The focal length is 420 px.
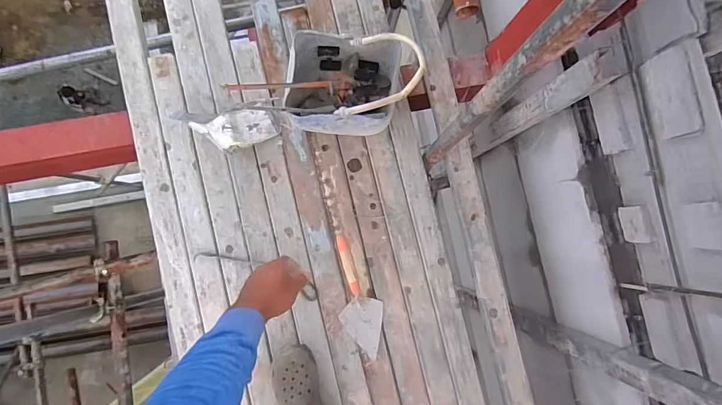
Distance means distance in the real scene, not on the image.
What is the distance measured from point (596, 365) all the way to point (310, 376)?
81.2 cm

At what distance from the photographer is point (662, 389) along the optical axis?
3.179ft

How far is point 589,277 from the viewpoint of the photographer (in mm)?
1240

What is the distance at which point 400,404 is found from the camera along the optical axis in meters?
1.235

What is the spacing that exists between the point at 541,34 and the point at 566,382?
1.407m

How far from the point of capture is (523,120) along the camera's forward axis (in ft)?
4.456

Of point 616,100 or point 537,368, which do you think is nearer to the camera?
point 616,100

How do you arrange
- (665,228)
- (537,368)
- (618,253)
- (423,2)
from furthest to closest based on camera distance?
(537,368), (423,2), (618,253), (665,228)

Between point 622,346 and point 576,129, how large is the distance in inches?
24.11

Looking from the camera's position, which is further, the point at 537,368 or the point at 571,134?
the point at 537,368

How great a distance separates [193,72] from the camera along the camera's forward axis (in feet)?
4.173

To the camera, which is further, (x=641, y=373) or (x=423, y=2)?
(x=423, y=2)

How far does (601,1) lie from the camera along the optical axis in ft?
1.394

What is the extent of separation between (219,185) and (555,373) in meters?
1.353

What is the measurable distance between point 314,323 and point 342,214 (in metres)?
0.323

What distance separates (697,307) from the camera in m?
0.951

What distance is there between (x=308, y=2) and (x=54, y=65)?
111.5 cm

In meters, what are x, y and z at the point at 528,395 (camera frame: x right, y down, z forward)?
(0.493, 0.571, 1.247)

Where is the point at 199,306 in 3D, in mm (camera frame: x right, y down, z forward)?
(-454, 293, 1206)

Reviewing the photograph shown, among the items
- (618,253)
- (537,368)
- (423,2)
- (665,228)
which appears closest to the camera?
(665,228)

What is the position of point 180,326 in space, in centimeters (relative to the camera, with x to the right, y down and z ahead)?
(-50.7, 35.0, 121.2)

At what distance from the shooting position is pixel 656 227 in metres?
1.040

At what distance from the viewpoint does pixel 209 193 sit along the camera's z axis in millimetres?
1237
